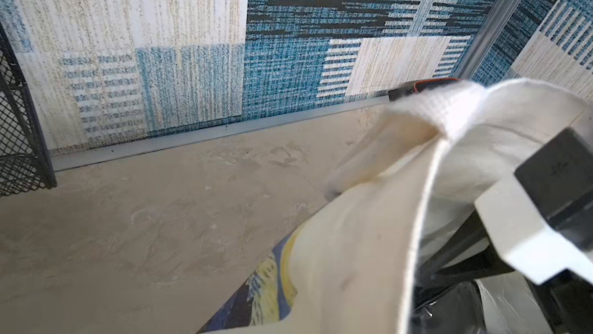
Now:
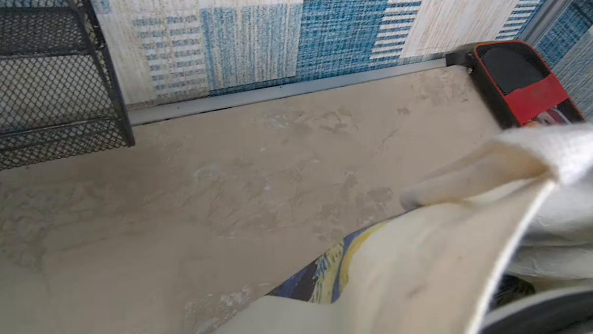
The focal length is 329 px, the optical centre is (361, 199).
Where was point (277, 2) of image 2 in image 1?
[219, 42]
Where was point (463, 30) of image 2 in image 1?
[402, 69]
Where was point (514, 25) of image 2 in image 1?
[447, 64]
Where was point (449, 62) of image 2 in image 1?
[392, 98]
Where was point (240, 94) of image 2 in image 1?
[182, 134]
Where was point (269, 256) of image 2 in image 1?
[217, 299]
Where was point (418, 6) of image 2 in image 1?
[358, 47]
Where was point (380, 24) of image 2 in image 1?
[323, 63]
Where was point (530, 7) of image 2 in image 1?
[459, 48]
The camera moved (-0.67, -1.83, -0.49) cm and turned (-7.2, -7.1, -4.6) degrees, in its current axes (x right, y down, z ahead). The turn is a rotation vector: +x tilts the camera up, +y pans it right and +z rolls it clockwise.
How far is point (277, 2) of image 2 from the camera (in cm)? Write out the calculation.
Same point in image 1: (219, 42)
Lens distortion: small, but non-square pixels can throw off triangulation
Depth ≈ 40.6 cm
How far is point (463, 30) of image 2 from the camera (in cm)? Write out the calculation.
Same point in image 1: (402, 69)
Lens distortion: small, but non-square pixels can throw off triangulation
Depth ≈ 62.8 cm
